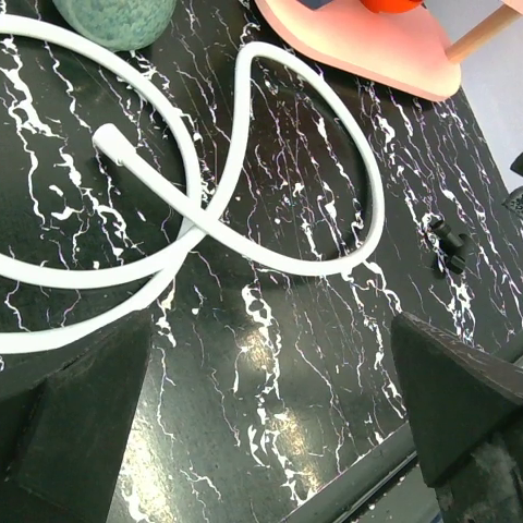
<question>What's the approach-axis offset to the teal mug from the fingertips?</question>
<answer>30.2 cm more.</answer>
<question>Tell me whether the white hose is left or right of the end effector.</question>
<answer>Confirmed: left.</answer>
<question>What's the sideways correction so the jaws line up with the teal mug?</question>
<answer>Probably 13.2 cm left.</answer>
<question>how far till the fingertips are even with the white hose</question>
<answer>16.6 cm.</answer>
